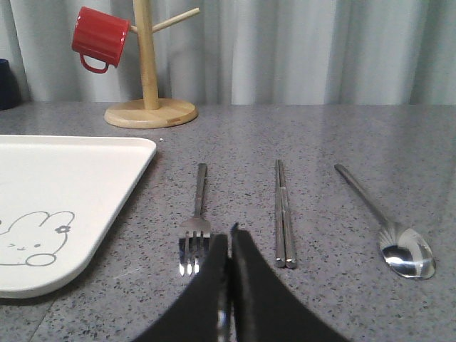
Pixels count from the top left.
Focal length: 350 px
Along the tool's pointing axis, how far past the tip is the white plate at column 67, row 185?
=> The white plate at column 67, row 185 is 22.7 cm ahead.
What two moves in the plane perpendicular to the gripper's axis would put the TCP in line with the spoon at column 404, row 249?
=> The alignment correction needed for the spoon at column 404, row 249 in the gripper's own frame is 12.4 cm to the right and 7.6 cm down.
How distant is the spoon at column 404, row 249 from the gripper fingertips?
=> Estimated at 18.9 cm.
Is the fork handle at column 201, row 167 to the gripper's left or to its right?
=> Looks like left.
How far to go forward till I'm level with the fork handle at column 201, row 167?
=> 27.2 cm along the approach axis.
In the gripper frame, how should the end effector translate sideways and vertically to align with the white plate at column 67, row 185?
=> It's 16.5 cm to the left and 7.6 cm down in the gripper's frame.
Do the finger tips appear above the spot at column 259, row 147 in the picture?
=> No.
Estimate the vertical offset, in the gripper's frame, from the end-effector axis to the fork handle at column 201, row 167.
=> The TCP, moving up or down in the gripper frame to center on the fork handle at column 201, row 167, needs to go 7.3 cm down.
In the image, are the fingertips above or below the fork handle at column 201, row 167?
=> The fingertips appear below the fork handle at column 201, row 167 in the image.
